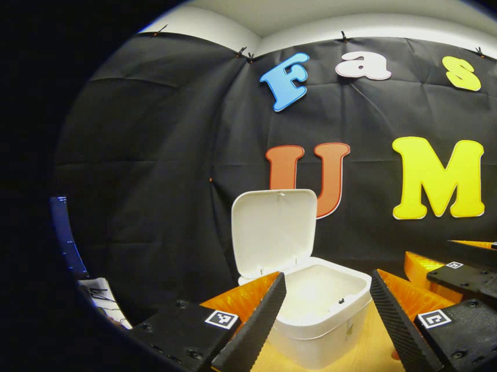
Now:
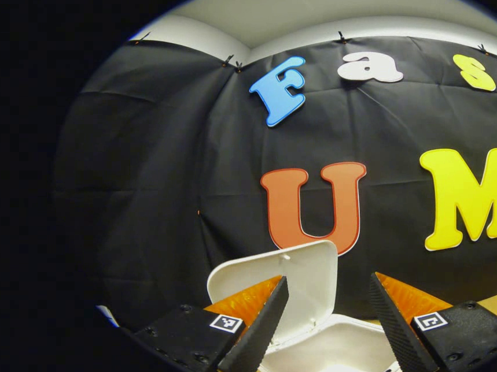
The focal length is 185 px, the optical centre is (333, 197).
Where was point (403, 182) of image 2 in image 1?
[378, 160]
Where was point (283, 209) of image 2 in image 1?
[282, 177]
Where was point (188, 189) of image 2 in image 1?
[203, 161]
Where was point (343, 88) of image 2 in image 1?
[338, 83]
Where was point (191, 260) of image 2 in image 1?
[200, 220]
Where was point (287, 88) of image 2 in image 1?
[292, 81]
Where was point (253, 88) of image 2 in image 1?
[263, 78]
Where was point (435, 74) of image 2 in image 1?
[421, 74]
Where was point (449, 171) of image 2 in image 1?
[417, 154]
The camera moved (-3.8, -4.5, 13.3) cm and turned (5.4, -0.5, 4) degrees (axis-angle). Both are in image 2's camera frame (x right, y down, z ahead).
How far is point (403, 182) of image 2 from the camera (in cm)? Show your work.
Same point in image 1: (378, 160)
Lens distortion: too large to triangulate
Estimated depth ≈ 44.4 cm
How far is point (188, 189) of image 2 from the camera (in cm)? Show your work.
Same point in image 1: (203, 161)
Lens distortion: too large to triangulate
Estimated depth ≈ 49.2 cm
